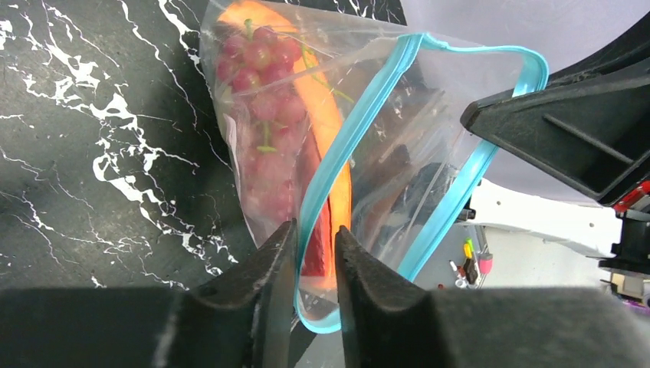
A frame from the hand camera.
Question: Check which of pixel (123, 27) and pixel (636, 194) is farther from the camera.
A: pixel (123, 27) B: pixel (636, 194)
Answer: A

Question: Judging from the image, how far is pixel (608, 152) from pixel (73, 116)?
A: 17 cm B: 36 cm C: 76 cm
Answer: B

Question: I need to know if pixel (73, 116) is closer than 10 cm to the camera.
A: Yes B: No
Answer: B

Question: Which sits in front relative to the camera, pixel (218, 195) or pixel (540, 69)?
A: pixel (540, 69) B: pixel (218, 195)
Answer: A

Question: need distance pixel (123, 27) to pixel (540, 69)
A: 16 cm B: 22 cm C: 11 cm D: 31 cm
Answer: D

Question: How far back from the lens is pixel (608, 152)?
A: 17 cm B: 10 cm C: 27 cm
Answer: A

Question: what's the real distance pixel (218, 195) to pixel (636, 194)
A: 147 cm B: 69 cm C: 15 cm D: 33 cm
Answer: D

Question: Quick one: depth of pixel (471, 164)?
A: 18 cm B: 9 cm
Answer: A

